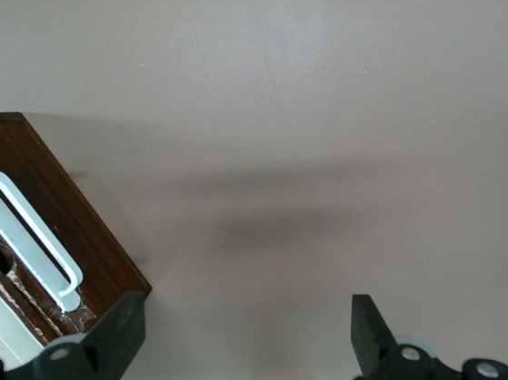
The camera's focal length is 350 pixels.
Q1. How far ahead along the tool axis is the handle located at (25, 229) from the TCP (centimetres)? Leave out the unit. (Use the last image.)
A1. 24.5

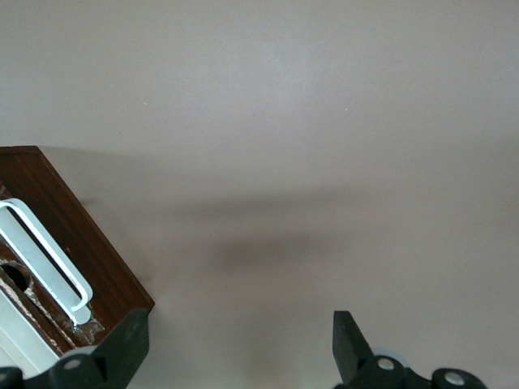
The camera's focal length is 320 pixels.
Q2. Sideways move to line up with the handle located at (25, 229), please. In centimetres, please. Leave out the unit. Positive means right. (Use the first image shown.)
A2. -27.7

